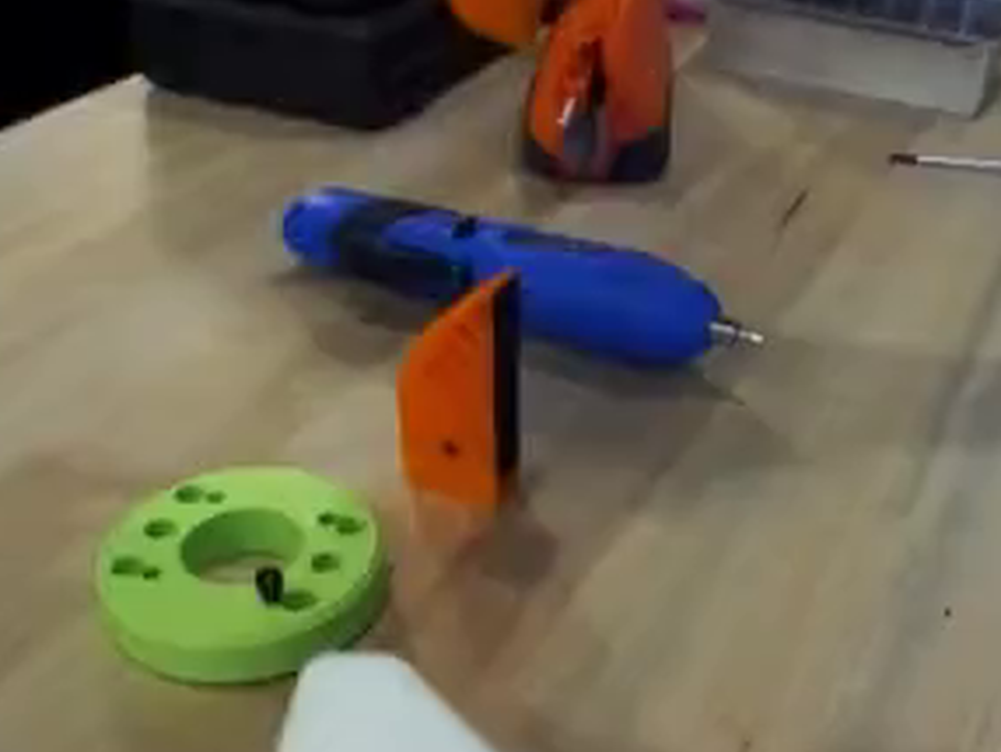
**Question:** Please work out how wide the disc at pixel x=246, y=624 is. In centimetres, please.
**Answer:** approximately 8.8 centimetres

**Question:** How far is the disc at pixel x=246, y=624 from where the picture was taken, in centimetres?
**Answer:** approximately 37.8 centimetres

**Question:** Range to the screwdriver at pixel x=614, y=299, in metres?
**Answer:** approximately 0.518 metres

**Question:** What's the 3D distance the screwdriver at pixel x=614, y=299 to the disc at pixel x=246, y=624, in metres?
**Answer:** approximately 0.213 metres

